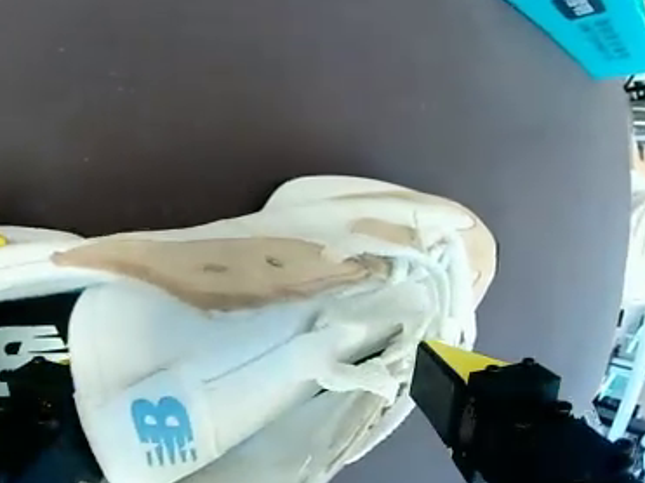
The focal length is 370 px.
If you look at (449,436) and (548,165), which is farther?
(548,165)

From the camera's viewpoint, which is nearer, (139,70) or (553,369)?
(139,70)

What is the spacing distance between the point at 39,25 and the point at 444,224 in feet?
0.68

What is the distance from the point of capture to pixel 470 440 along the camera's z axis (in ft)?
0.25

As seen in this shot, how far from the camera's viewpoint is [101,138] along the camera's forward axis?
13.6cm

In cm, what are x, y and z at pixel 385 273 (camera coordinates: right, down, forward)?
(2.0, 1.1, 11.8)

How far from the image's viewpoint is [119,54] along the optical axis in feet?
0.44

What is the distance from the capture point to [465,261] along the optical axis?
0.14 metres

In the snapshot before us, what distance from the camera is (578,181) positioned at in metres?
0.39

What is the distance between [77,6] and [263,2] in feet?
0.32

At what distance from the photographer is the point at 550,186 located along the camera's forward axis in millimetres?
341

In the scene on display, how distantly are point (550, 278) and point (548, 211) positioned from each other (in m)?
0.08

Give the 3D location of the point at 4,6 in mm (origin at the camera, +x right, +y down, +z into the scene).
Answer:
(-149, -110, 95)

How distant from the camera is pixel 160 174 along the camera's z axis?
0.15 metres

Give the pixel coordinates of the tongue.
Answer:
[211,376]

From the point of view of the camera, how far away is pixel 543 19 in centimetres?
30.5

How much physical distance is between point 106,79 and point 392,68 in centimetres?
16.8

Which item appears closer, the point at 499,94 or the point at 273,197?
the point at 273,197
